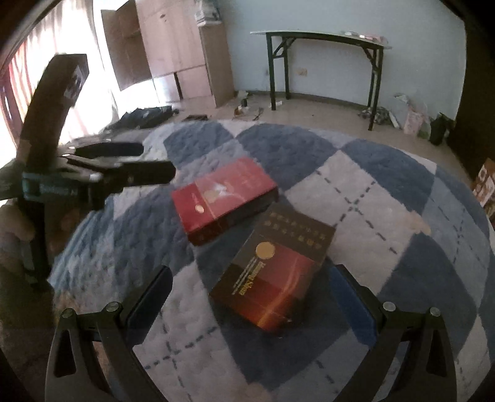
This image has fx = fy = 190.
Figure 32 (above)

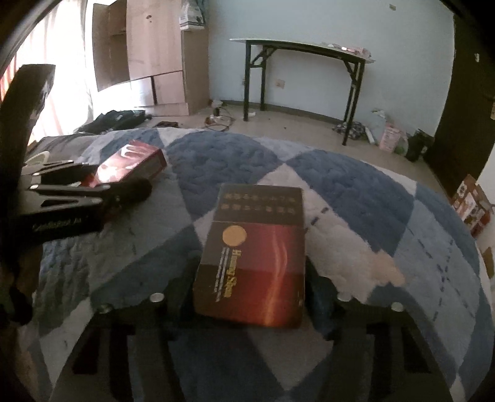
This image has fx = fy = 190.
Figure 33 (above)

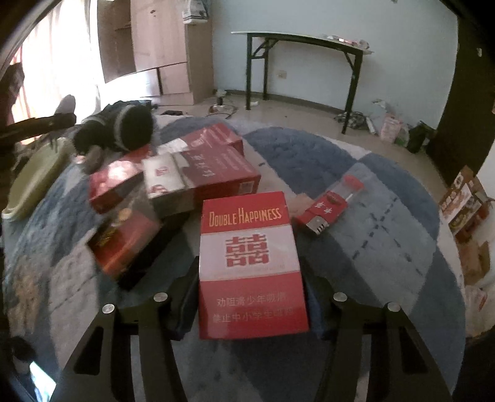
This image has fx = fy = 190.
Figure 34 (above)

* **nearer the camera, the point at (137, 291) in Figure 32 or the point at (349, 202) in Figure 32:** The point at (137, 291) in Figure 32.
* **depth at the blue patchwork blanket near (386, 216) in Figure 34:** 6.5 inches.
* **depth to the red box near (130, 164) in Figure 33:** 6.5 inches.
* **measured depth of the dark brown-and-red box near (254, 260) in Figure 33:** 3.9 inches.
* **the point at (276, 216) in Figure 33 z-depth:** 4.5 inches.
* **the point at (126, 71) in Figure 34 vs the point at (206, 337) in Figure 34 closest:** The point at (206, 337) in Figure 34.
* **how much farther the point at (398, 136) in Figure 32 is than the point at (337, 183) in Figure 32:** 40.4 inches.
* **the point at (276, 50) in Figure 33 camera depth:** 52.9 inches.
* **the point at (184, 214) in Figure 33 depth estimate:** 6.4 inches.
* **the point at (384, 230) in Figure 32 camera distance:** 6.4 inches.
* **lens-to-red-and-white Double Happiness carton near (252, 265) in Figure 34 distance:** 3.6 inches.
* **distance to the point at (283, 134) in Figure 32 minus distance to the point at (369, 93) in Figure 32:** -41.3 inches.
